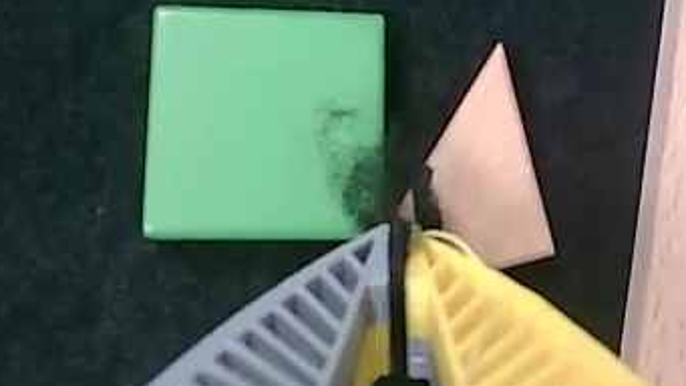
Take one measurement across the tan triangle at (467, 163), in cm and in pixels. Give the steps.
Actual size ≈ 1.7 cm
Opposite edges: (423, 175), (527, 149)
Size in pixels = √((527 − 423)² + (175 − 149)²) = 107 px
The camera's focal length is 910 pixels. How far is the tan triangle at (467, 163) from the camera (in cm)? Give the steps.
Depth = focal length × actual size ÷ size in pixels = 910 × 1.7 ÷ 107 = 14.5 cm
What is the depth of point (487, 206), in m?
0.14
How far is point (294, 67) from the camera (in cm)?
13.8
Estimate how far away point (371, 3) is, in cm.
15.0
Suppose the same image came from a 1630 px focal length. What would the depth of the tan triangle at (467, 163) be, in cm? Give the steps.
Depth = focal length × actual size ÷ size in pixels = 1630 × 1.7 ÷ 107 = 25.9 cm
